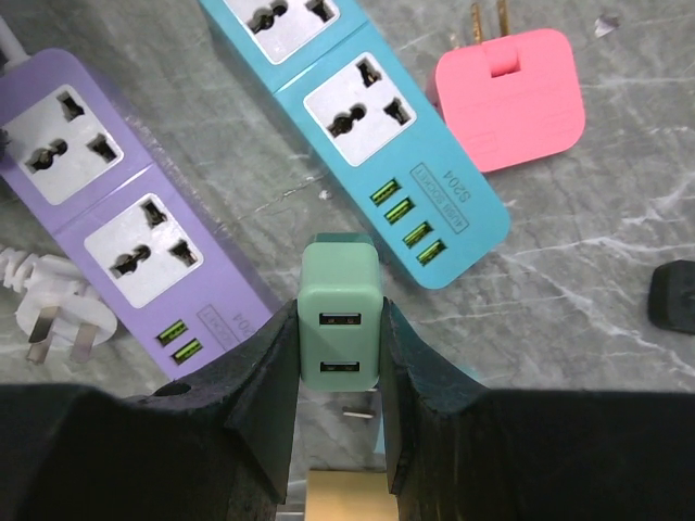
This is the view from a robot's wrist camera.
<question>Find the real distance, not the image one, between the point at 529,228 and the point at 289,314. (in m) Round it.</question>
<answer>That's roughly 0.14 m.</answer>
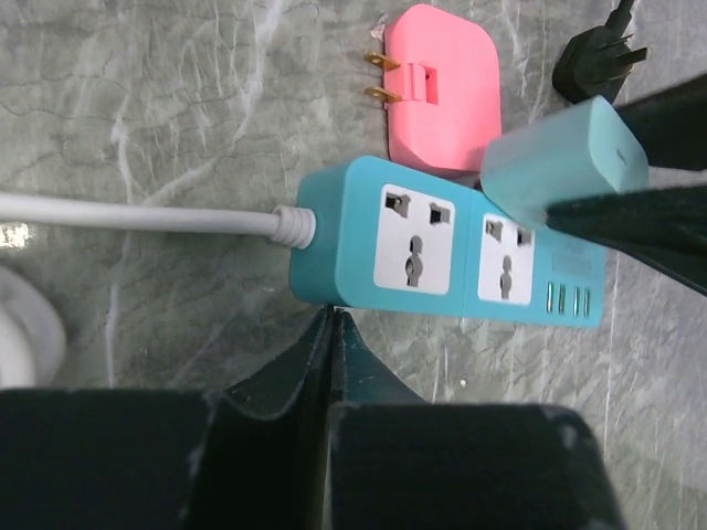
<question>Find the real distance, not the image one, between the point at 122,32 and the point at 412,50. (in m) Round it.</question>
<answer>That's roughly 0.10 m.</answer>
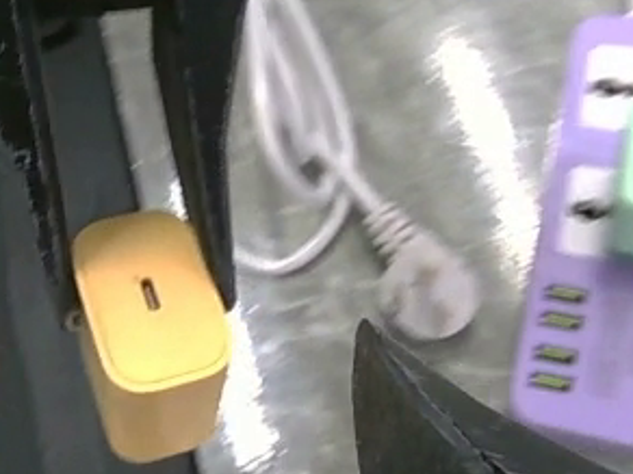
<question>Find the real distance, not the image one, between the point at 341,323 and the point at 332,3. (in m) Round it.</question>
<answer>That's roughly 0.15 m.</answer>
